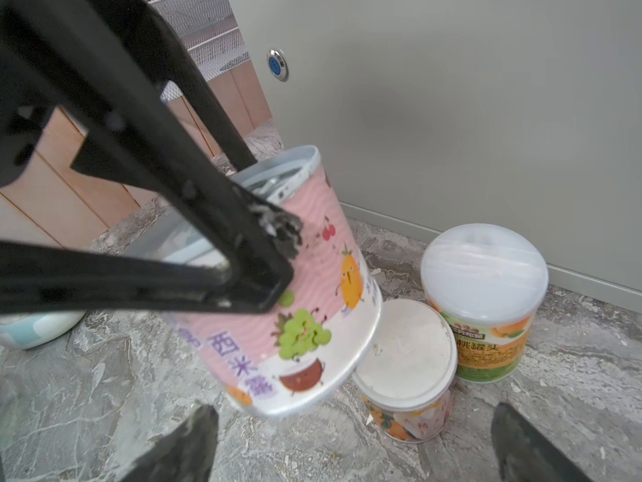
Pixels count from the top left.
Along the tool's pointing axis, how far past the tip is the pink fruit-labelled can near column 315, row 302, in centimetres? 1.2 centimetres.
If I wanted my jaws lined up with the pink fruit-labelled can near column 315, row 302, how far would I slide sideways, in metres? Left 0.010 metres.
